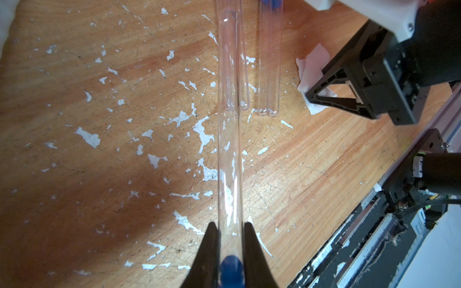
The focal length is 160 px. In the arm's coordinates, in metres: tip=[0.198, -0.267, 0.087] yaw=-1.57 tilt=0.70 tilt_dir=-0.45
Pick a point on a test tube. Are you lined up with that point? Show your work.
Test tube: at (271, 14)
Spot straight below the gripper: (208, 203)
Offset right in the image ≈ 0.078 m
Offset up in the image ≈ 0.220 m
Image right, in the arm's axes = (cos(yaw), sin(yaw)) = (cos(-1.57), sin(-1.57)) = (0.001, -1.000)
Image up, in the arm's axes = (-sin(yaw), cos(yaw)) = (1.000, 0.001)
Move = offset right × image right + offset up × image up = 0.078 × (0.001, -1.000) + 0.220 × (1.000, 0.001) = (0.220, -0.078) m
Goal = tip + move = (0.198, -0.267) + (0.220, -0.078) = (0.418, -0.345) m
Length of the move = √(0.220² + (-0.078)²) = 0.233 m
Lined up (within 0.02 m)? 0.233 ≥ 0.02, so no
